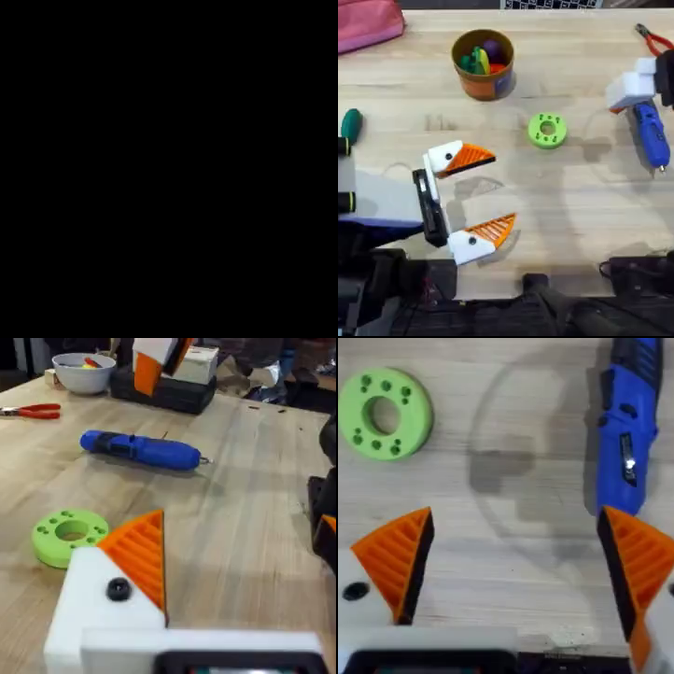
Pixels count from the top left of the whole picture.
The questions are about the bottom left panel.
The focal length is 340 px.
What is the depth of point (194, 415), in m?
0.79
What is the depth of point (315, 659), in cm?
11.8
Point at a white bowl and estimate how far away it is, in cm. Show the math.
Pixel: (82, 371)
Endpoints: (56, 374), (110, 374)
Apparent size = 110 - 56 = 54 px
Actual size ~ 12.6 cm
Depth = focal length * actual size / apparent size = 340 * 12.6 / 54 = 79.3 cm
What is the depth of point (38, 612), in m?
0.33
